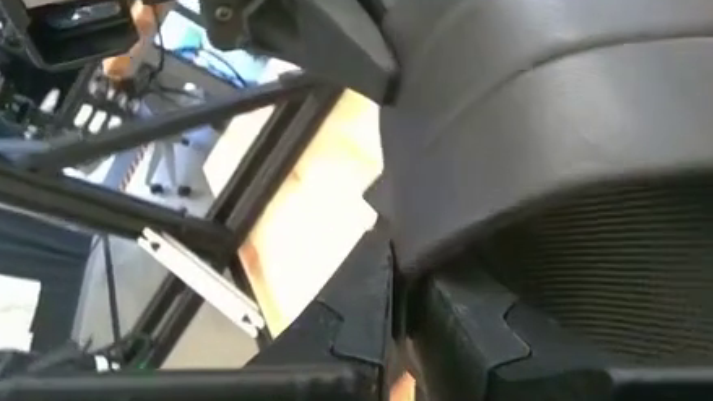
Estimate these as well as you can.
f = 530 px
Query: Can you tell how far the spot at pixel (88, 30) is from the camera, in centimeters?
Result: Approximately 18.0 cm.
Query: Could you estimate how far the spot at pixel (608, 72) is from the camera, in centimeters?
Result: The spot at pixel (608, 72) sits about 8.2 cm away.
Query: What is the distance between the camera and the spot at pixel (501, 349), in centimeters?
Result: Looks like 6.2 cm.
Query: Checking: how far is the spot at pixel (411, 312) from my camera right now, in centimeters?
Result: It's about 9.9 cm away.
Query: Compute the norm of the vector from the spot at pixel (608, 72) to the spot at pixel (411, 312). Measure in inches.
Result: It comes to 2.1 in.
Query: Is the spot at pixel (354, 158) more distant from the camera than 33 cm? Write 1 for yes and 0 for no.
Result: 1
